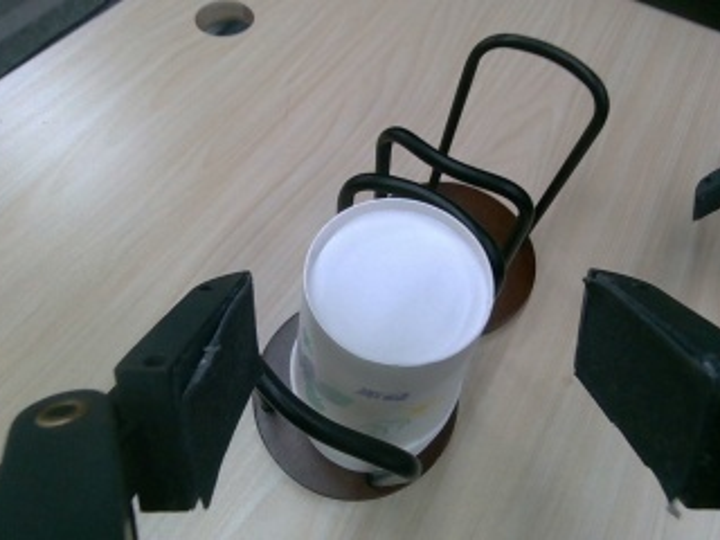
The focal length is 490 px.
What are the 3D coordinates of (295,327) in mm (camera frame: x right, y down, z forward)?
(-35, 32, 270)

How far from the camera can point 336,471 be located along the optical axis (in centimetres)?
23.5

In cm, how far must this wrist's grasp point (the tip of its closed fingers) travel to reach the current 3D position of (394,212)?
4.5

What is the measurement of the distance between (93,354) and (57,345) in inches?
0.83

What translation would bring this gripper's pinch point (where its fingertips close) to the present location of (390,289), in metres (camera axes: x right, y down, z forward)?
(-0.003, -0.002, 0.030)

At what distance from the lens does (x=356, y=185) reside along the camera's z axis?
0.588 feet

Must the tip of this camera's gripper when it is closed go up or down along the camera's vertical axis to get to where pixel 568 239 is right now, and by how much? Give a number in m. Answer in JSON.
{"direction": "up", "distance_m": 0.028}

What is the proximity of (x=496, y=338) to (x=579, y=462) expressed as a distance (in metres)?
0.077

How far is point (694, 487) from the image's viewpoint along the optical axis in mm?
69

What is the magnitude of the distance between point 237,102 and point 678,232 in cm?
32.8

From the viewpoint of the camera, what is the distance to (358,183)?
0.179 meters

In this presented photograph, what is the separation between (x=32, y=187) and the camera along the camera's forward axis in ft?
1.054

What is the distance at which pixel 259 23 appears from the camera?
41.3cm

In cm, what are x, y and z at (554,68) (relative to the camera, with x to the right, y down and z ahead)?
(16.4, -16.9, 40.4)

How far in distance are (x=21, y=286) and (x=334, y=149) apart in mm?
212

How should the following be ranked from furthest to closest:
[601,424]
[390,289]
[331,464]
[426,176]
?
[426,176]
[601,424]
[331,464]
[390,289]

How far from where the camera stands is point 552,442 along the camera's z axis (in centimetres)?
25.7

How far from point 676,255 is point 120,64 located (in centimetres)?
42.9

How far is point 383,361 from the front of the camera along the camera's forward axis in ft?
0.426

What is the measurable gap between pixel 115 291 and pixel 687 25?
20.88 inches

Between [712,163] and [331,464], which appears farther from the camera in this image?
[712,163]

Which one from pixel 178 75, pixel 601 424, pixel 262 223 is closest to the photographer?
pixel 601 424

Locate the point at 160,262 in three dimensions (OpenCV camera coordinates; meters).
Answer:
(-0.121, -0.005, 0.299)

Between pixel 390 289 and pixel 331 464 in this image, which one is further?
pixel 331 464

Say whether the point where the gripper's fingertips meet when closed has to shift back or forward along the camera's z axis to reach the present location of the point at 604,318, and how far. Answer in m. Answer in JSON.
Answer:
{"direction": "back", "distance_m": 0.023}

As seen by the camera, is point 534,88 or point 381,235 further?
point 534,88

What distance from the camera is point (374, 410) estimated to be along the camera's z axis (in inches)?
5.92
